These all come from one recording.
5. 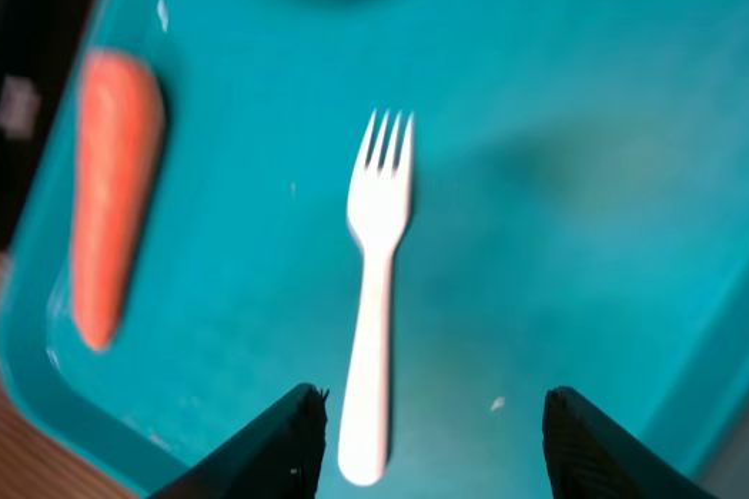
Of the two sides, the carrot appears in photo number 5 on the left.
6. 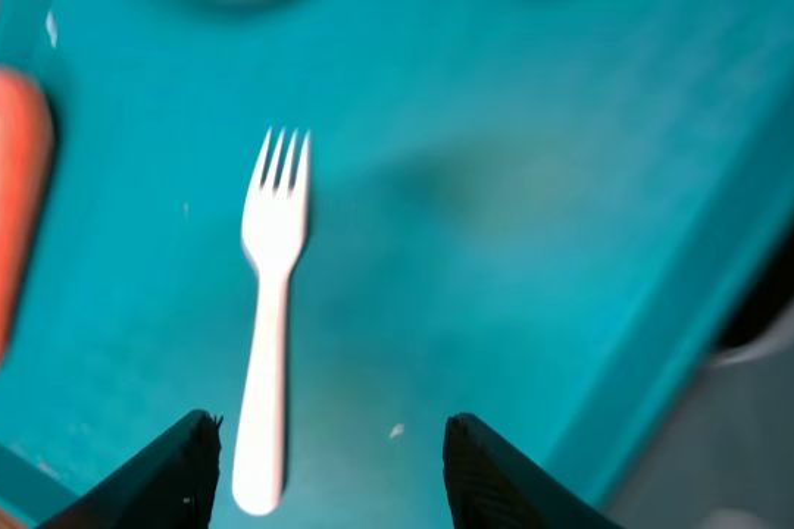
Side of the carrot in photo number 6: left.
